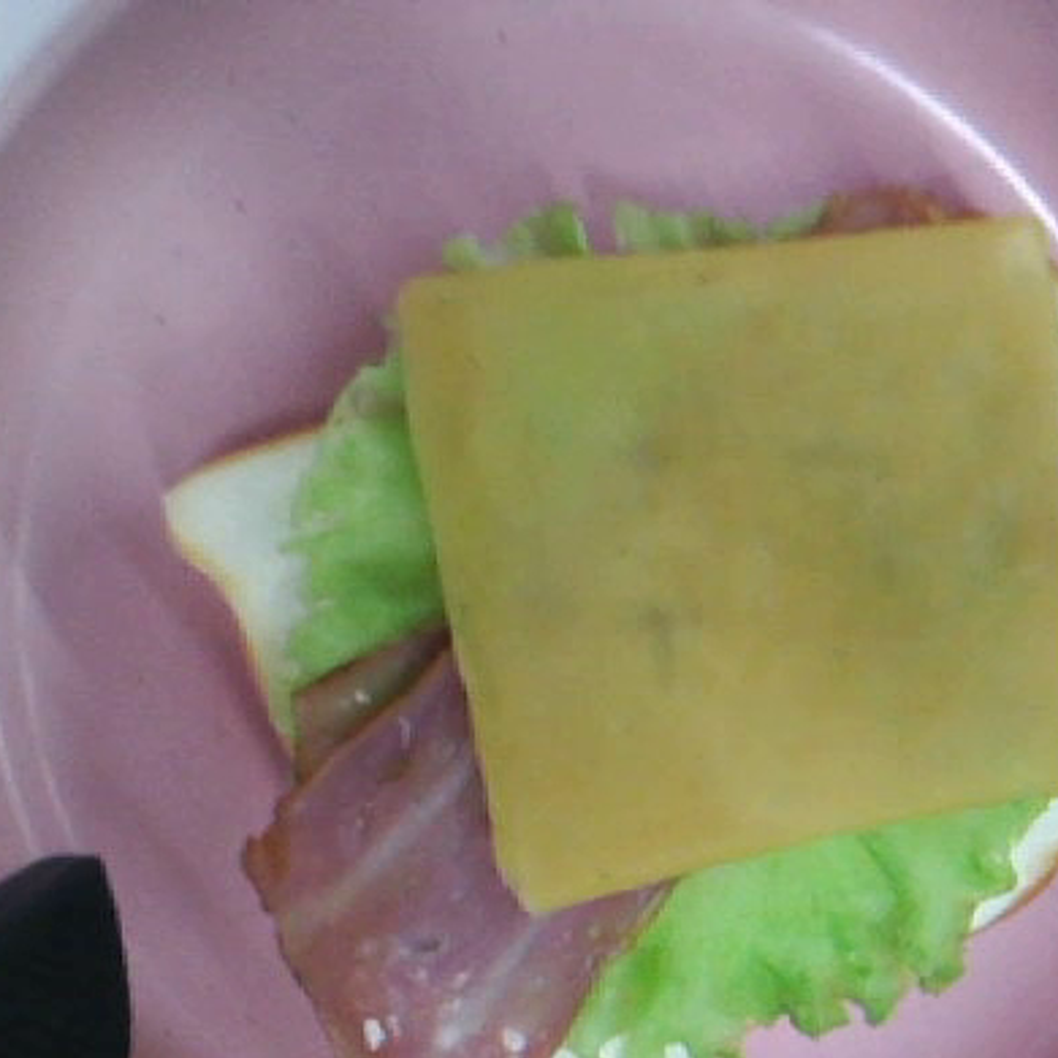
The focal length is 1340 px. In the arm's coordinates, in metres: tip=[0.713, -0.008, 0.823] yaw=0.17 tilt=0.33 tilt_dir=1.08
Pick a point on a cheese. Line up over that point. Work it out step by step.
Cheese: pixel (741, 546)
Spot straight below the gripper: (563, 802)
Gap right in the picture ~ 0.024 m
Gap up in the picture ~ 0.032 m
Picture right, in the arm's axes = (cos(yaw), sin(yaw)) = (cos(0.17), sin(0.17)) = (0.986, 0.169)
Picture up, in the arm's axes = (-sin(yaw), cos(yaw)) = (-0.169, 0.986)
Move = gap right * picture right + gap up * picture up = 0.024 * (0.986, 0.169) + 0.032 * (-0.169, 0.986) = (0.018, 0.036) m
New position = tip + move = (0.713, -0.008) + (0.018, 0.036) = (0.731, 0.028) m
Length of the move = sqrt(0.018**2 + 0.036**2) = 0.040 m
Already lined up (within 0.02 m)? 0.040 >= 0.02, so no
